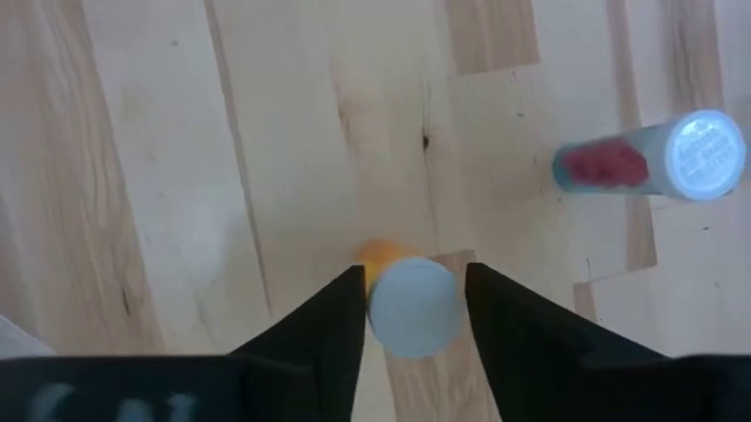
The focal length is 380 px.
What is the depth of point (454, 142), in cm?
16.1
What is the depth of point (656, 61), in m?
0.17
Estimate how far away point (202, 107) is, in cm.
14.8
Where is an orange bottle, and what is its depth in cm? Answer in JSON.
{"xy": [404, 298], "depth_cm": 9.4}
